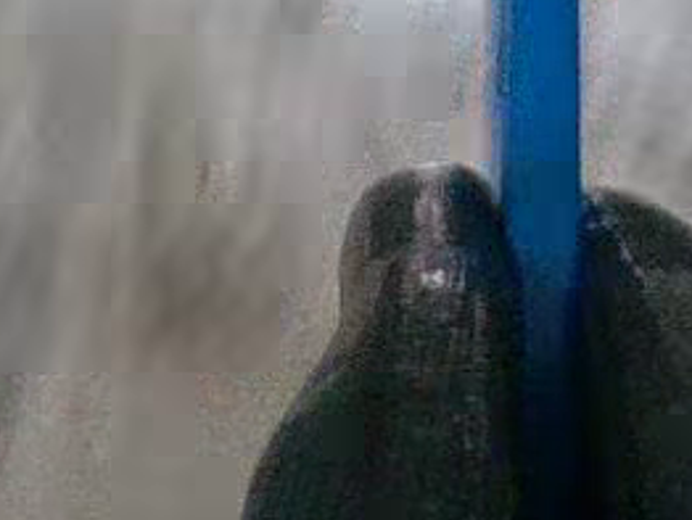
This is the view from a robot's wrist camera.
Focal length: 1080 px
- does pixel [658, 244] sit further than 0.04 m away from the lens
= Yes
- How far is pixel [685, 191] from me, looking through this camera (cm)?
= 103.6
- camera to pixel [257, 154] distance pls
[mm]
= 1172
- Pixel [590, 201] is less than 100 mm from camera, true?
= Yes
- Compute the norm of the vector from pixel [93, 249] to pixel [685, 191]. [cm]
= 59.1
